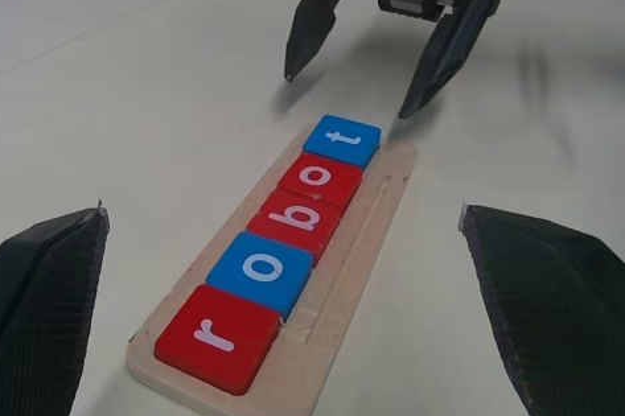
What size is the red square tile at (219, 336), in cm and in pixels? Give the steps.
Actual size ~ 3.2 cm
Edges: (176, 316), (264, 358)
Size in pixels = sqrt((264 - 176)**2 + (358 - 316)**2) = 98 px
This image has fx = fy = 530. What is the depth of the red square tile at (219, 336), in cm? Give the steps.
Depth = focal length * actual size / size in pixels = 530 * 3.2 / 98 = 17.3 cm
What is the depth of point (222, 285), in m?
0.181
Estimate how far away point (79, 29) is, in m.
0.418
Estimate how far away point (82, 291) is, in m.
0.089
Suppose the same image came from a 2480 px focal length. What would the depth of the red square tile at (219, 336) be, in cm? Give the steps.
Depth = focal length * actual size / size in pixels = 2480 * 3.2 / 98 = 81.0 cm
